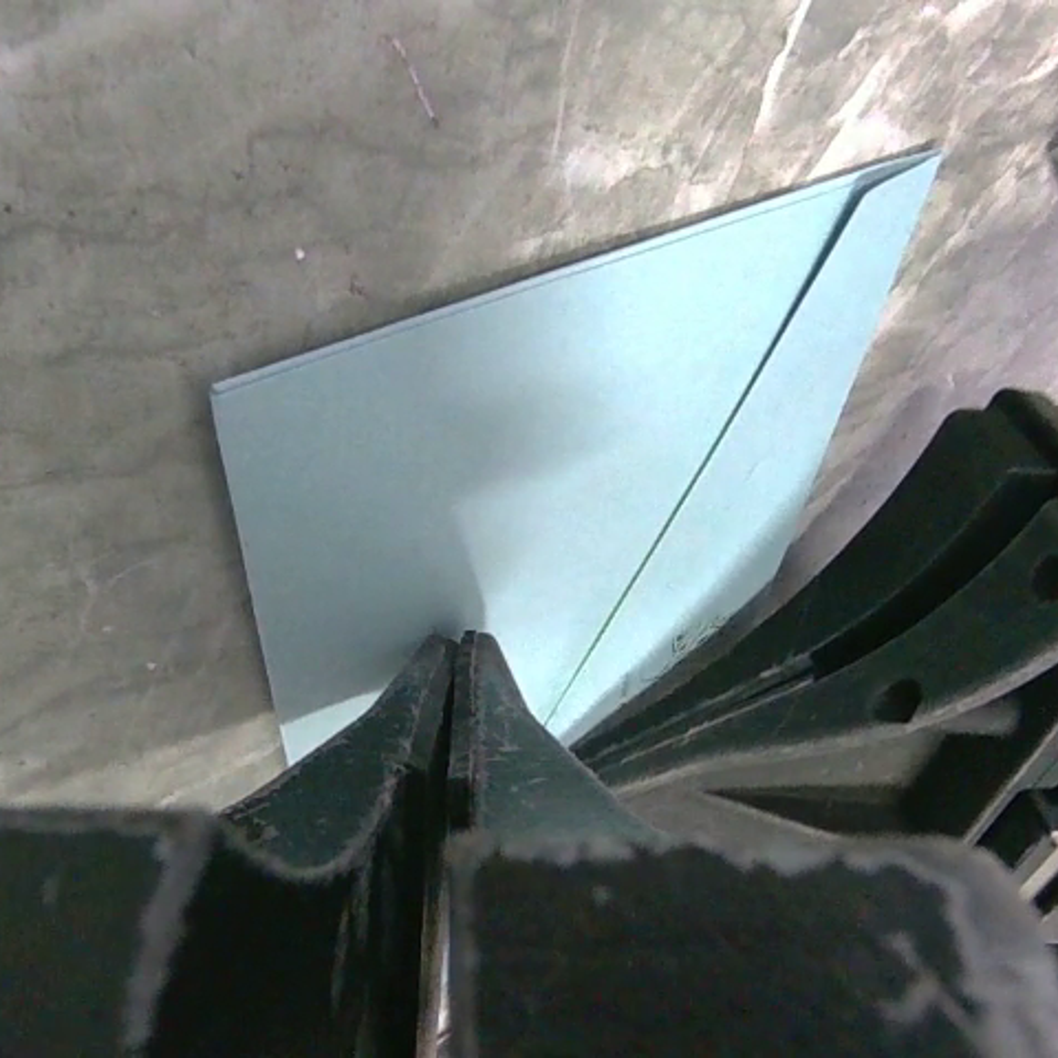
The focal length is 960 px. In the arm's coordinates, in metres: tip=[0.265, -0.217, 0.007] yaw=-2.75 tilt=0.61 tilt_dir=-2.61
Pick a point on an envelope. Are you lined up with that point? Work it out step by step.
Envelope: at (519, 468)
Spot straight below the gripper: (448, 639)
Error right in the image ≈ 0.011 m
Error up in the image ≈ 0.032 m
Image right, in the arm's axes = (cos(yaw), sin(yaw)) = (cos(-2.75), sin(-2.75)) = (-0.924, -0.382)
Image up, in the arm's axes = (-sin(yaw), cos(yaw)) = (0.382, -0.924)
Move = error right × image right + error up × image up = 0.011 × (-0.924, -0.382) + 0.032 × (0.382, -0.924) = (0.002, -0.034) m
Goal = tip + move = (0.265, -0.217) + (0.002, -0.034) = (0.267, -0.251) m
Distance to move = √(0.002² + (-0.034)²) = 0.034 m
Lined up (within 0.02 m)? 0.034 ≥ 0.02, so no
